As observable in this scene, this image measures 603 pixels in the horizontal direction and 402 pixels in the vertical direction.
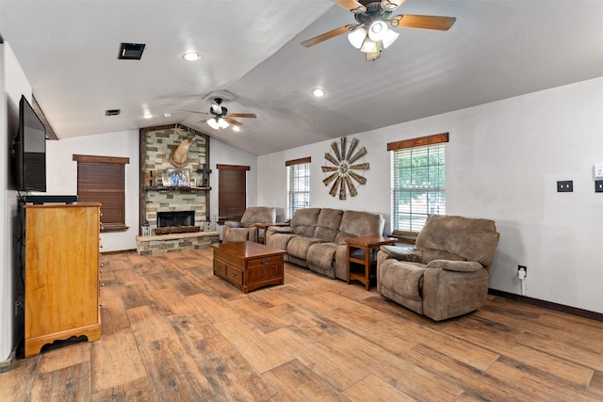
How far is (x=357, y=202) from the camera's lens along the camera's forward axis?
5402 millimetres

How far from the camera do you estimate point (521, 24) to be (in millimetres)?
2396

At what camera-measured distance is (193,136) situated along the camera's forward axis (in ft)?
23.8

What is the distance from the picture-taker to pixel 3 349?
6.88ft

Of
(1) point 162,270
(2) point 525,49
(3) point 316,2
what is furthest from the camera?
(1) point 162,270

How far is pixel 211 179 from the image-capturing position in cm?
766

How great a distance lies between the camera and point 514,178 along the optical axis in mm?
3432

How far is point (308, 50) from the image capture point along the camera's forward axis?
318cm

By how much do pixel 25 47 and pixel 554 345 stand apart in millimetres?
4772

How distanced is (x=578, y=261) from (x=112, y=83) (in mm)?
5322

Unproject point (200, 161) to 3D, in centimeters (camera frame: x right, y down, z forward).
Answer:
(-256, -100, 748)

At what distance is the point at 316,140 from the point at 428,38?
143 inches

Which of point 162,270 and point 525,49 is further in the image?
point 162,270

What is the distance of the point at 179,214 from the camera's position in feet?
23.9

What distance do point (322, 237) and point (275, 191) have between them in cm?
273

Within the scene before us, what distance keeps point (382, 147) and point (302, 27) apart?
2.76m

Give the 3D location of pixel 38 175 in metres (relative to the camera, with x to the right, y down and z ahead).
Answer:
(-2.33, -0.22, 2.62)

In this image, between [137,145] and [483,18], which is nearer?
[483,18]

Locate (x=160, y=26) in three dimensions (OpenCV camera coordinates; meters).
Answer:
(-1.05, -1.30, 2.20)

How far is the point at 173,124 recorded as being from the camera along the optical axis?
7031 millimetres

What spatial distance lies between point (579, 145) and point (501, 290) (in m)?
1.79

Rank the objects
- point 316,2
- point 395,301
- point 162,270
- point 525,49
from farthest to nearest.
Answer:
point 162,270
point 395,301
point 525,49
point 316,2
